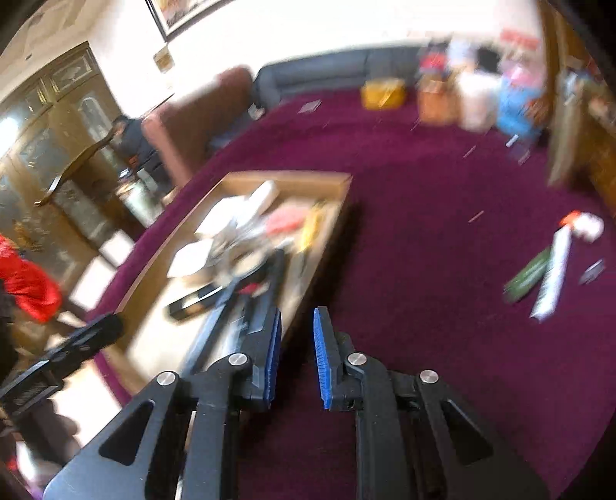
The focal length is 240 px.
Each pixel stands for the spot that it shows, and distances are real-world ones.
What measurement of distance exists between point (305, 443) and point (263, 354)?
0.114 metres

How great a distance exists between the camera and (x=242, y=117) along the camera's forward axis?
1.412m

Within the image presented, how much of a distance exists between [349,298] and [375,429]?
15.7 centimetres

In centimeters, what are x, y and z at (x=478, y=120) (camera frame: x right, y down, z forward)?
(35.1, -25.2, 29.9)

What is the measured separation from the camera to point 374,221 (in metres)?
0.246

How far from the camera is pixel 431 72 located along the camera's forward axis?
0.918 ft

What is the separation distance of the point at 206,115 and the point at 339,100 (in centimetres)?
105.8

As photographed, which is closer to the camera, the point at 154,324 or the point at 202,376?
the point at 202,376

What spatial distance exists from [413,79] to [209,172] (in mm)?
1262

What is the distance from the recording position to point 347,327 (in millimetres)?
184

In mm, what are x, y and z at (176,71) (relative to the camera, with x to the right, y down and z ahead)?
(-1158, -1742, 1566)

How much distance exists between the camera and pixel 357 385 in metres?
0.068

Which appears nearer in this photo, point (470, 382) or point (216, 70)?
point (470, 382)

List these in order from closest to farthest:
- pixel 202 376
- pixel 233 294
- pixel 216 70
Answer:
pixel 202 376
pixel 233 294
pixel 216 70

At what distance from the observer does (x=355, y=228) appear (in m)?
0.248

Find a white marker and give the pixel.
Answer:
(550, 277)

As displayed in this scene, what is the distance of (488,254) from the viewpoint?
6.96 inches

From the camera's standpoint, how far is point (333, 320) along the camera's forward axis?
0.629 ft
